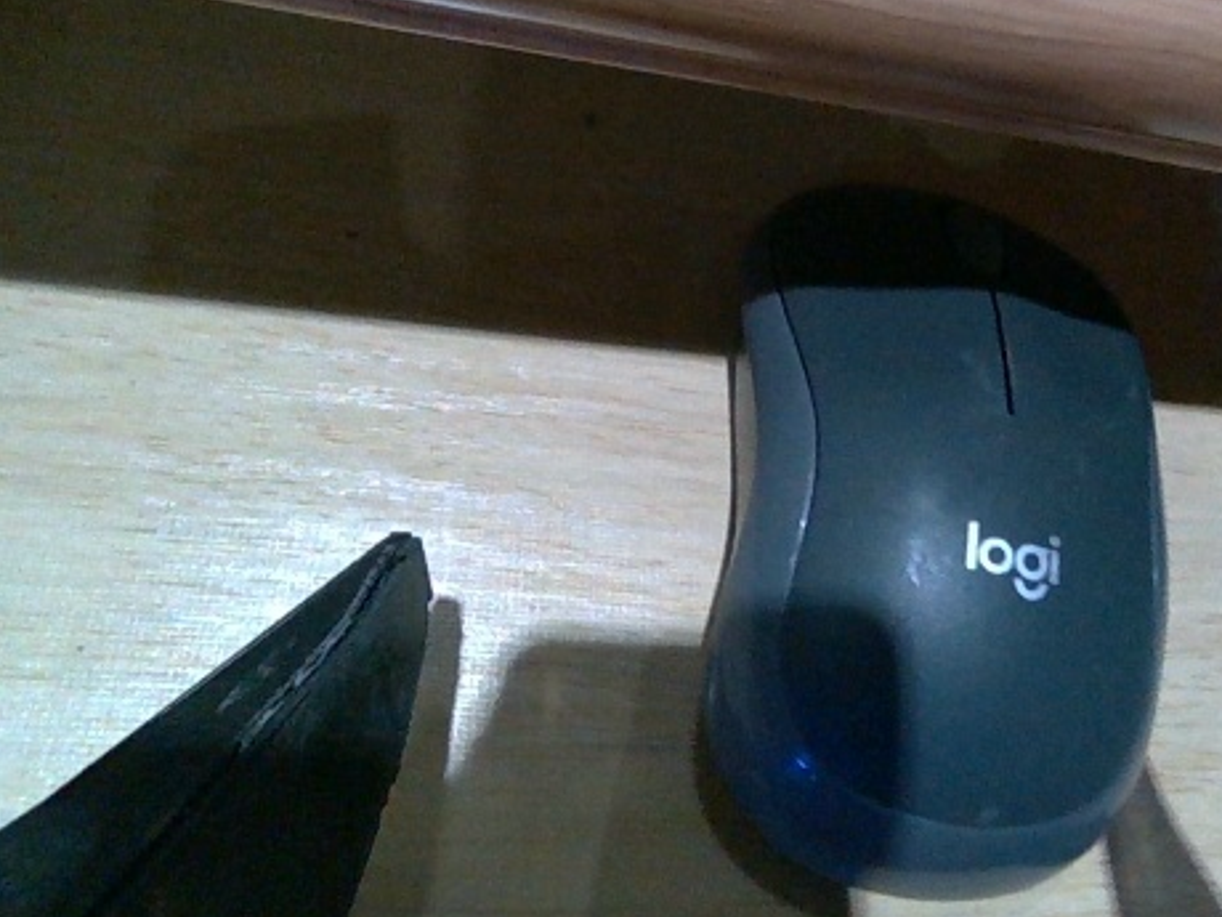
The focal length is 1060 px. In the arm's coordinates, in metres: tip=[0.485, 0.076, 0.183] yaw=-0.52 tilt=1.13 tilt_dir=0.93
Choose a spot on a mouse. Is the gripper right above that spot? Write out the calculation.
Mouse: at (936, 570)
Where the gripper would land: (802, 626)
Gap right in the picture ≈ 0.014 m
Gap up in the picture ≈ 0.006 m
Picture right, in the arm's axes = (cos(yaw), sin(yaw)) = (cos(-0.52), sin(-0.52)) = (0.868, -0.497)
Picture up, in the arm's axes = (-sin(yaw), cos(yaw)) = (0.497, 0.868)
Move = gap right × picture right + gap up × picture up = 0.014 × (0.868, -0.497) + 0.006 × (0.497, 0.868) = (0.015, -0.002) m
New position = tip + move = (0.485, 0.076) + (0.015, -0.002) = (0.500, 0.074) m
Distance to move = √(0.015² + (-0.002)²) = 0.015 m
Lined up (within 0.02 m)? 0.015 < 0.02, so yes
